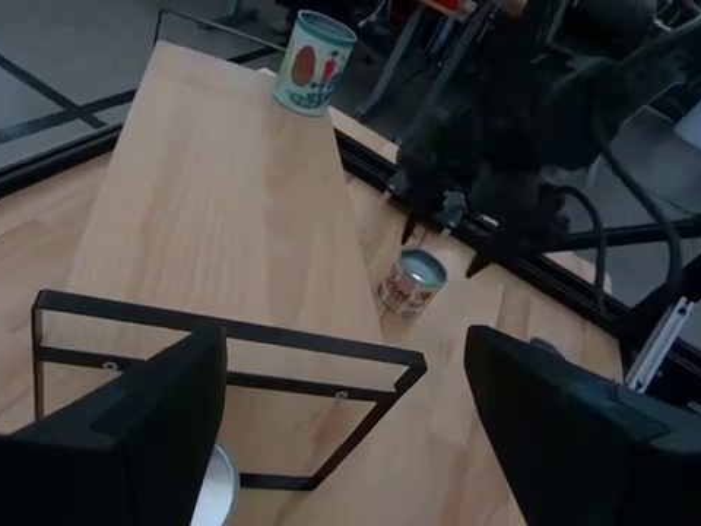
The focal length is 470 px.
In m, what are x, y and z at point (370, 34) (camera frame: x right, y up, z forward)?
(0.135, 1.654, 3.445)

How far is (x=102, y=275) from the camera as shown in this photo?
0.851 ft

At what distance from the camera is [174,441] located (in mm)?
72

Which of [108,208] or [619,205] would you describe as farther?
[619,205]

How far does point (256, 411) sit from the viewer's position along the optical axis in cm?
40.5

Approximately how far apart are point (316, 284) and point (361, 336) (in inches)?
1.94

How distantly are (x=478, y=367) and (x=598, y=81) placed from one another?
0.322 metres

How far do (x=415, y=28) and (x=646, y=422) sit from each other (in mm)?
3376

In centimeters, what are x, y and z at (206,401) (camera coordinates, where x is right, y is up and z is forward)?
(-2.7, -2.6, 8.7)

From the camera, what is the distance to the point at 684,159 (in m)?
5.346

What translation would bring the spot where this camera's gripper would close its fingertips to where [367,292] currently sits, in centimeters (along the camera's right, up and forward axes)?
(1.1, -0.2, 23.8)

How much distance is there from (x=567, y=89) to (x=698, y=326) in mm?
3308

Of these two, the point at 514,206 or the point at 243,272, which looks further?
the point at 514,206

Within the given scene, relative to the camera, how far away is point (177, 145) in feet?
1.242

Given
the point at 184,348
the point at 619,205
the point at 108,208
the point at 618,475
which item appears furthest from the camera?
the point at 619,205

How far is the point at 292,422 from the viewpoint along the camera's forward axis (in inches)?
16.25

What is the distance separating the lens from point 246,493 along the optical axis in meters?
0.354

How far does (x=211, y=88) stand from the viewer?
18.42 inches

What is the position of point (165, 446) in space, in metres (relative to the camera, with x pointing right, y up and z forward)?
(-0.028, -0.027, 0.068)

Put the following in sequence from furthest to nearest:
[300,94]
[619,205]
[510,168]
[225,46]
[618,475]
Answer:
[619,205] → [225,46] → [300,94] → [510,168] → [618,475]

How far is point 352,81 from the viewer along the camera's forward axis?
10.893ft

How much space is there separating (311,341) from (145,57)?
111.40 inches

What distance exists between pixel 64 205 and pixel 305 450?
1.148 feet

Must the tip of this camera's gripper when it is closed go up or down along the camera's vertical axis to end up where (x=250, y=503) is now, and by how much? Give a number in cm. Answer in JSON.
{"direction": "down", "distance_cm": 16.2}

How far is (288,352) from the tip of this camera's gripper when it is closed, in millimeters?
175

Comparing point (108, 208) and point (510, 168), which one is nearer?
point (108, 208)

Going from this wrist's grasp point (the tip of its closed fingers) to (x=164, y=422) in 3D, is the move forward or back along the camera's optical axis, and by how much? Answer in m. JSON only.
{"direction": "back", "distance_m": 0.042}
